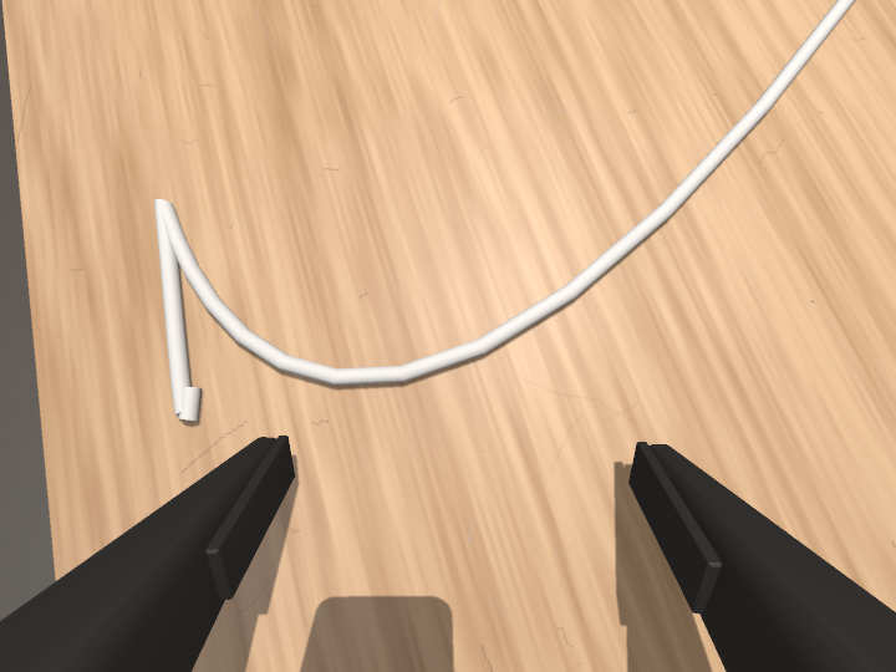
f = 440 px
[request] What's the forward offset of the spot at pixel x=561, y=64 from the fingertips along the tool axis? (in inches) Number only.
[reply] 3.4
[request] how far are the fingertips from the spot at pixel x=770, y=346? (in inches) Number only.
[reply] 3.8
[request] What move in the plane at right angles to the fingers makes the tool tip face the spot at pixel x=561, y=64 head-on? (in inches) Number only. Count right and down as positive.
[reply] (1.3, -3.9)
[request] quick check: the spot at pixel x=854, y=57 left or right of the tool tip
[reply] right
[request] What's the approach distance from the fingertips to the spot at pixel x=854, y=57? (in inches) Number only.
[reply] 3.5
